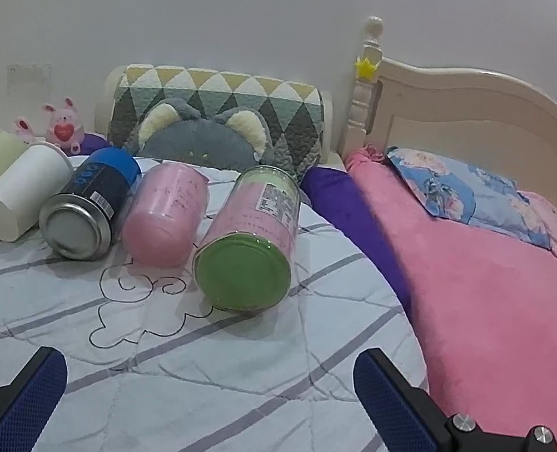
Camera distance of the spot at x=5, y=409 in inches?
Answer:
2.1 inches
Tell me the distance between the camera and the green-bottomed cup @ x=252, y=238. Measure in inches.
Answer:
8.2 inches
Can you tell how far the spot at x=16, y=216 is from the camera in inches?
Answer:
8.8 inches
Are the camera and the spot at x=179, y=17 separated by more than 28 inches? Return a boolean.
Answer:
true
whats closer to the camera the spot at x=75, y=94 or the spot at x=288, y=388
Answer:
the spot at x=288, y=388
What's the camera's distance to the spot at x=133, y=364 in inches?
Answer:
6.9 inches
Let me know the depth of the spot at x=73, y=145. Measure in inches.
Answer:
31.1 inches
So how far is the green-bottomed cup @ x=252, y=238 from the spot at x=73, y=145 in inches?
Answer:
32.3 inches
